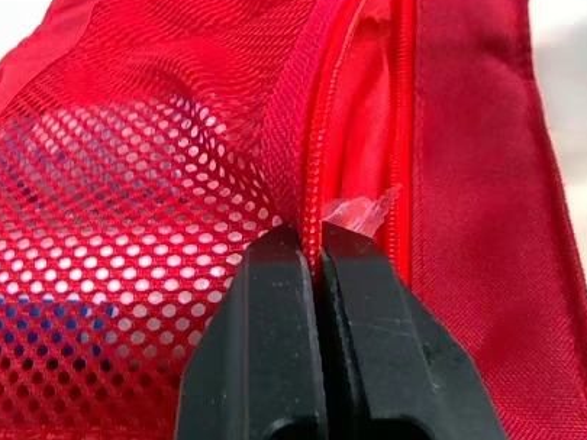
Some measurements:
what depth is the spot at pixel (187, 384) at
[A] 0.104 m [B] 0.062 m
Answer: [B] 0.062 m
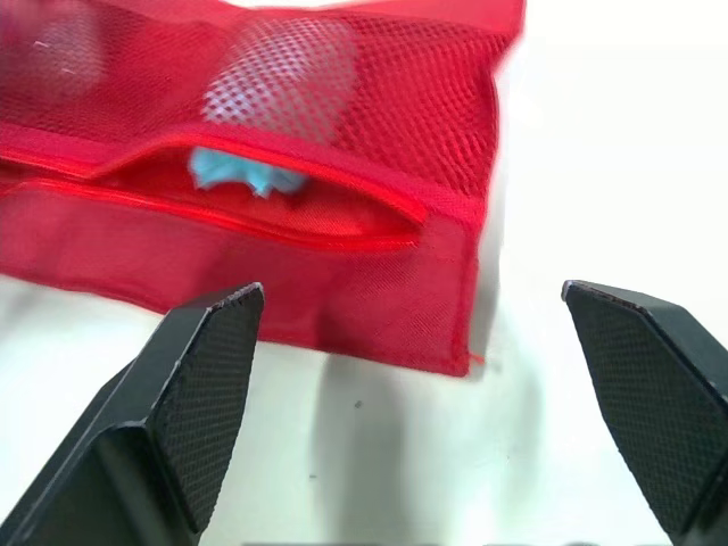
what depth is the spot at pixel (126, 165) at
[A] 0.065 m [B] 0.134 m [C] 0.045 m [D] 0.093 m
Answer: [B] 0.134 m
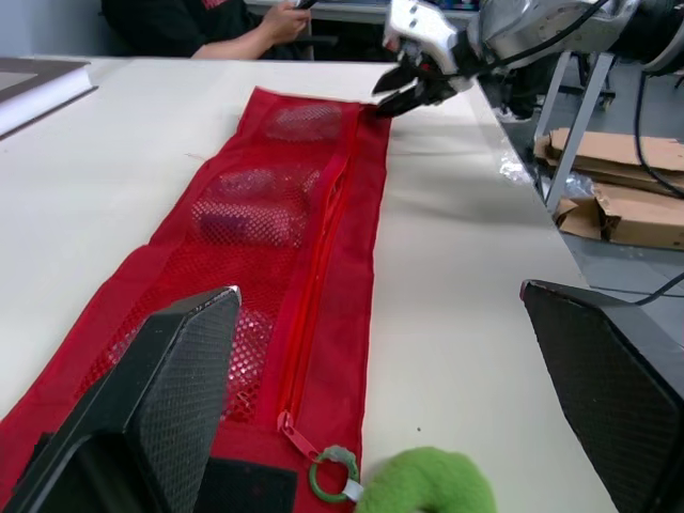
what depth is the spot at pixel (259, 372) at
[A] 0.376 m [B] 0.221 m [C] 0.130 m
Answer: [B] 0.221 m
